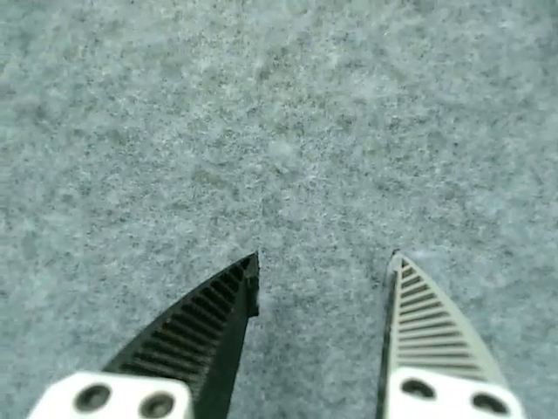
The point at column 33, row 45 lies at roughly 0.149 metres from the camera.
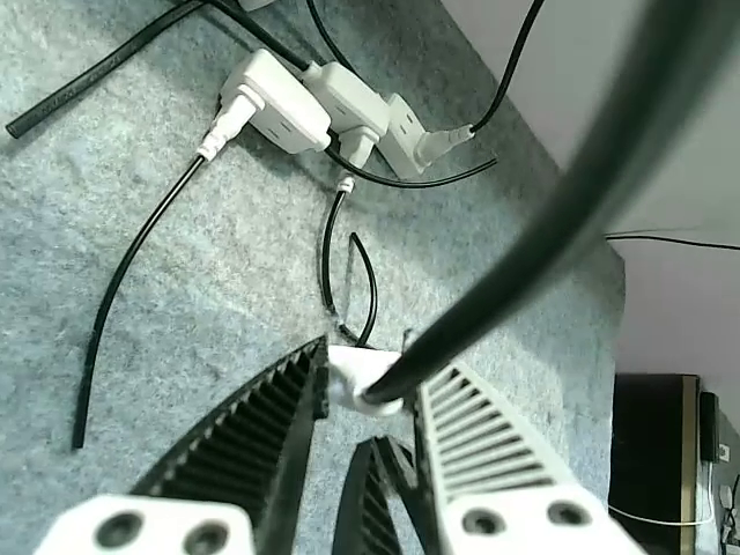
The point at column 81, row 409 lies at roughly 0.197 metres from the camera.
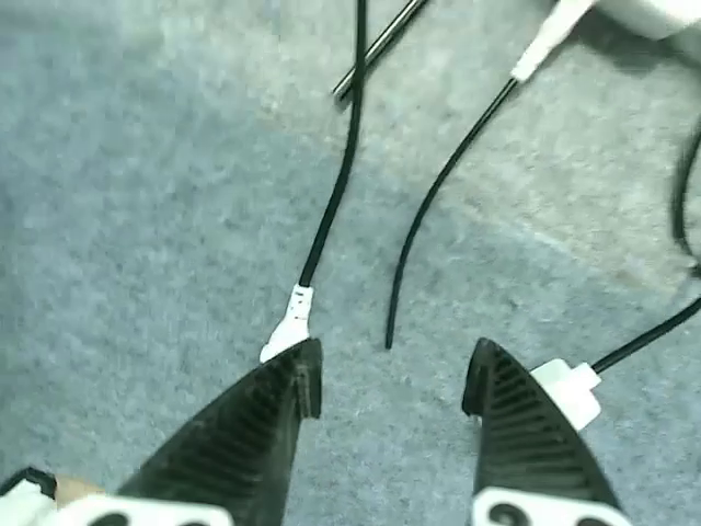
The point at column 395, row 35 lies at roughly 0.204 metres from the camera.
